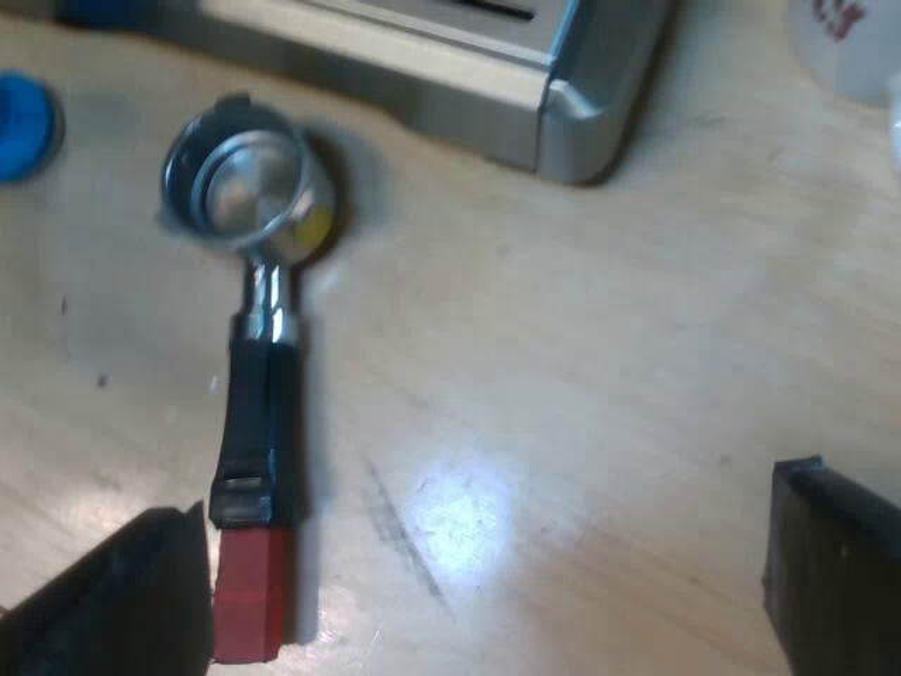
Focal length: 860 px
(1) What's the camera depth reading for the metal basket at (x=251, y=192) in cm?
Solution: 34.3 centimetres.
(2) Please report the distance between the lens and the espresso machine at (x=479, y=64). Use cm.
Solution: 29.5 centimetres.
(3) What's the real length of the dark handle at (x=261, y=410), longest dimension in cm?
Solution: 6.9 centimetres.
(4) the dark handle at (x=261, y=410) how wide
Use cm.
Solution: 3.0 centimetres.
